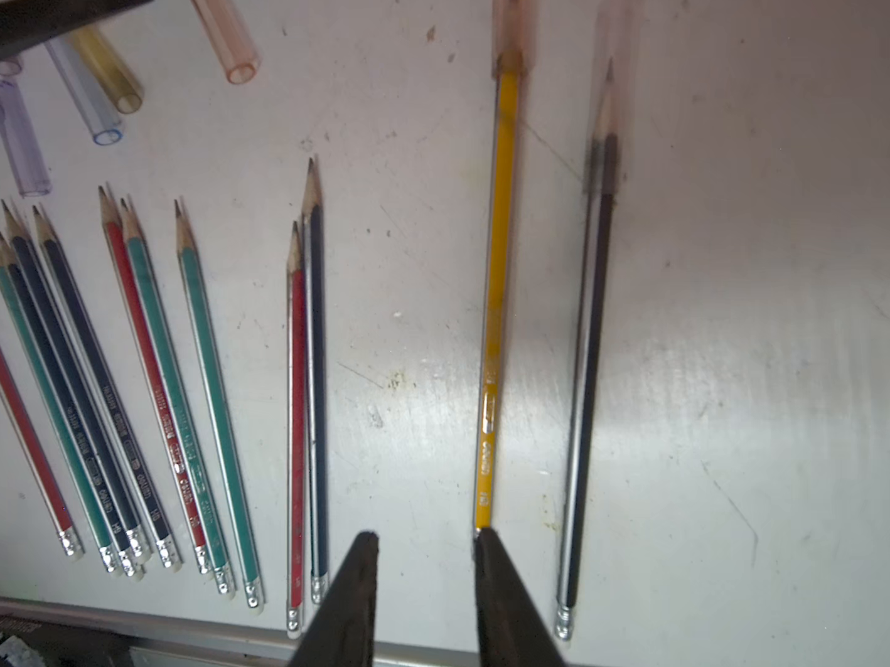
Of the two candidates, the removed covers at pixel (105, 68) and the black pencil at pixel (589, 361), the one nearest the TCP is the black pencil.
The side offset from the fingertips to the yellow pencil at pixel (495, 302) works out to 2 cm right.
The approach depth from the fingertips to the yellow pencil at pixel (495, 302) is about 7 cm.
